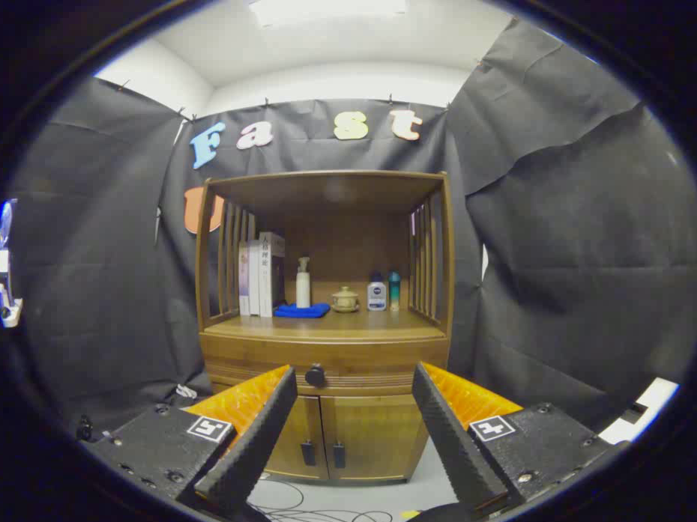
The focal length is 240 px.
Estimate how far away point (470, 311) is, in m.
1.081
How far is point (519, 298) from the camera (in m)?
0.797
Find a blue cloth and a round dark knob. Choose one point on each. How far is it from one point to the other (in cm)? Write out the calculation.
Blue cloth: at (288, 311), depth ≈ 67.7 cm
Round dark knob: at (315, 373), depth ≈ 42.4 cm
Offset across the image ≈ 15.1 cm
Depth offset = 67.7 - 42.4 = 25.3 cm
Distance = √(offset across the image² + depth offset²) = √(15.1² + 25.3²) = 29.5 cm
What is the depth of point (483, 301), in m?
1.031
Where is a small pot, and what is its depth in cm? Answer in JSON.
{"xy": [342, 298], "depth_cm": 74.7}
